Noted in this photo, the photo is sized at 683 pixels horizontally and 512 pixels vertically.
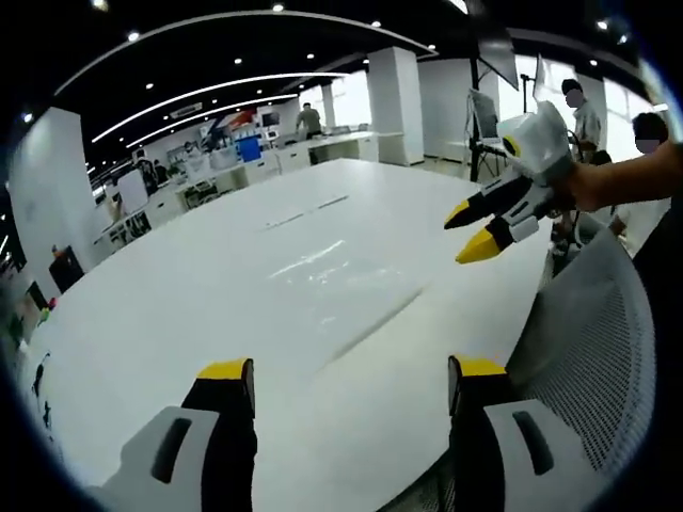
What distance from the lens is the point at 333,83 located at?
465.8 centimetres

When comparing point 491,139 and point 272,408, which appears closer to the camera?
point 272,408

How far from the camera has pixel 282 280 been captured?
38.3cm

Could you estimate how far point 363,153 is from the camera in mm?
3063

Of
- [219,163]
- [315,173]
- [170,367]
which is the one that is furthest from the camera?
[219,163]

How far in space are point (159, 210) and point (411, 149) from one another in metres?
4.142

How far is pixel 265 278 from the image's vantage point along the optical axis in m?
0.391

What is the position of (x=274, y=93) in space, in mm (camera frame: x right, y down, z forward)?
(-2142, -4812, 5125)

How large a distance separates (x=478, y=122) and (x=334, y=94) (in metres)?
5.627

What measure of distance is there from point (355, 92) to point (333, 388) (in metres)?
5.853

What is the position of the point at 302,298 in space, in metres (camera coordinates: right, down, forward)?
(-0.070, 0.063, 0.341)

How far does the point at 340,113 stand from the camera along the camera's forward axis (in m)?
4.998

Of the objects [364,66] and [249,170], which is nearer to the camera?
[249,170]

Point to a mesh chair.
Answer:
(598, 352)

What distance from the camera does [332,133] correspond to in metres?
3.926

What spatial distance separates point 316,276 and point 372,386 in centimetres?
21.4

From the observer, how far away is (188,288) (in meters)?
0.386

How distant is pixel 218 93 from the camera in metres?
3.844
